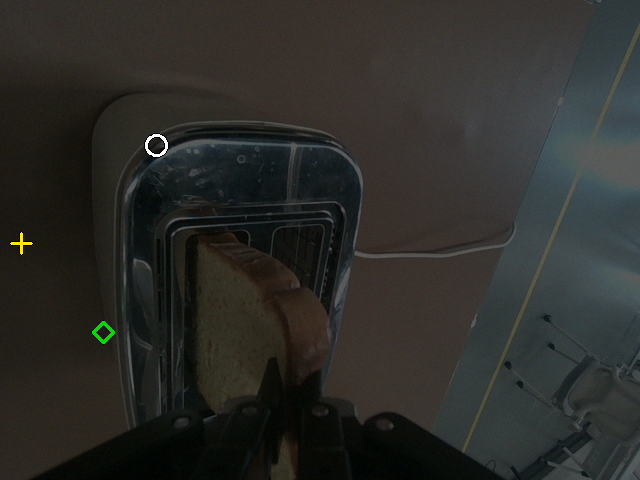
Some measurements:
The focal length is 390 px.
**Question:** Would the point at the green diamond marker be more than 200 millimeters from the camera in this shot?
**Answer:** yes

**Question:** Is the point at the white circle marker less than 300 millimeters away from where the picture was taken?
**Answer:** yes

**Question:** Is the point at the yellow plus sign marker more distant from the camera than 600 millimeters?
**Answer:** no

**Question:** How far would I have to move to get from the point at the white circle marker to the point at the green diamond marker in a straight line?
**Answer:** 283 millimeters

